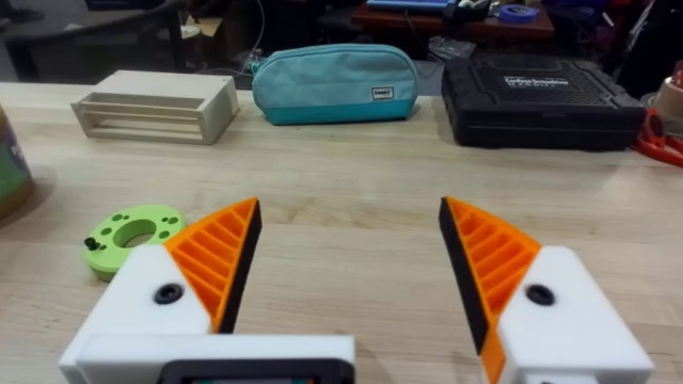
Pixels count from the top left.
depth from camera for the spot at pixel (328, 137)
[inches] It's about 21.5 in away.
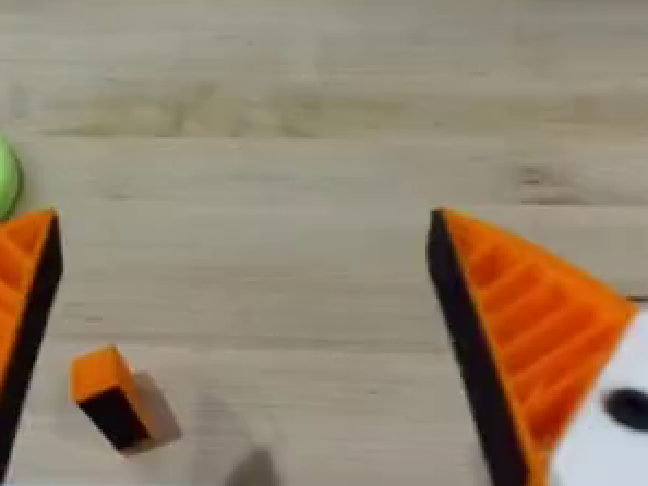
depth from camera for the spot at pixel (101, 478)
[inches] It's about 15.6 in away.
